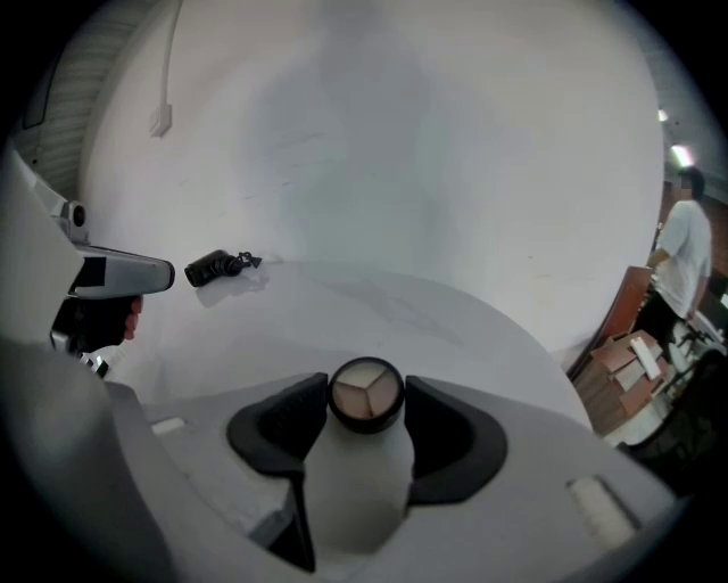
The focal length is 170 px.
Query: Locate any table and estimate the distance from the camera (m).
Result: (330,322), 0.198 m
